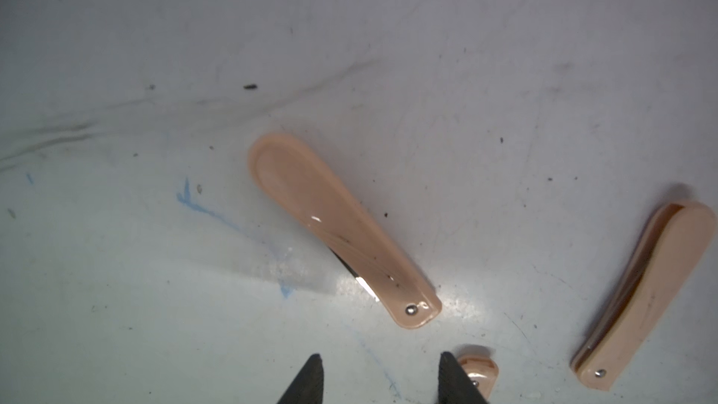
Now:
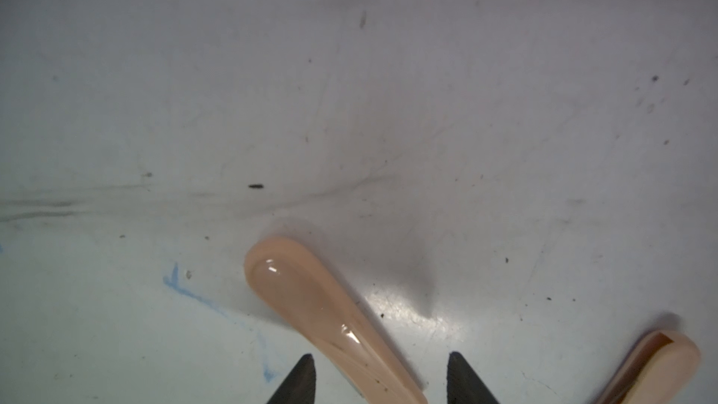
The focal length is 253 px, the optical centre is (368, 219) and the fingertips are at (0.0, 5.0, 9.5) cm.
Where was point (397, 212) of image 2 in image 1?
[387, 99]
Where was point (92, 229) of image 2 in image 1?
[107, 150]
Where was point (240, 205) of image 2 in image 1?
[238, 108]
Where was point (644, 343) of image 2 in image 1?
[656, 217]
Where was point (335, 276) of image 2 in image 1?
[335, 173]
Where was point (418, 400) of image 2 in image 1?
[431, 298]
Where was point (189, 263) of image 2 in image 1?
[198, 177]
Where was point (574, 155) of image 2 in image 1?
[555, 14]
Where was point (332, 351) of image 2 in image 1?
[339, 245]
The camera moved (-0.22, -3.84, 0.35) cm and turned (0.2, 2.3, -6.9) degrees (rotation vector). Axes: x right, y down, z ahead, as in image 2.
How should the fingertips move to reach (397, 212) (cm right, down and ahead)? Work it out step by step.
Same point in image 1: (387, 99)
Lens distortion: small
Without the rotation = (387, 99) rotated by (-0.2, -2.3, 6.9) degrees = (391, 103)
Shift in y = 103 − 212 = -109 px
Pixels from centre = 103 − 219 = -116 px
Depth = (focal length × move down − pixels from centre × move ahead) ÷ shift = (253 × (-3.84) − (-116) × 0.35) ÷ (-109) = (-971.52 − (-40.6)) ÷ (-109) = -930.92 ÷ (-109) = 8.5 cm
Right of the camera = (x − centre x) × depth ÷ focal length = (397 − 368) × 8.5 ÷ 253 = 1.0 cm
Down from the camera = (y − centre y) × depth ÷ focal length = (212 − 219) × 8.5 ÷ 253 = -0.2 cm
Offset = (right, down, depth) − fingertips = (1.0, -0.2, 8.5) − (0.0, 5.0, 9.5) = (1.0, -5.2, -1.0) cm
Between the fingers? no
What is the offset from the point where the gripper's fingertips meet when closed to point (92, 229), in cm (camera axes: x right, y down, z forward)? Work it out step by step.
Same point in image 1: (107, 150)
Lens distortion: small
Without the rotation = (107, 150) rotated by (-0.2, -2.3, 6.9) degrees = (96, 115)
Shift in y = 115 − 229 = -114 px
Pixels from centre = 115 − 219 = -104 px
Depth = (focal length × move down − pixels from centre × move ahead) ÷ shift = (253 × (-3.84) − (-104) × 0.35) ÷ (-114) = (-971.52 − (-36.4)) ÷ (-114) = -935.12 ÷ (-114) = 8.2 cm
Right of the camera = (x − centre x) × depth ÷ focal length = (92 − 368) × 8.2 ÷ 253 = -8.9 cm
Down from the camera = (y − centre y) × depth ÷ focal length = (229 − 219) × 8.2 ÷ 253 = 0.3 cm
Offset = (right, down, depth) − fingertips = (-8.9, 0.3, 8.2) − (0.0, 5.0, 9.5) = (-8.9, -4.7, -1.3) cm
Between the fingers? no
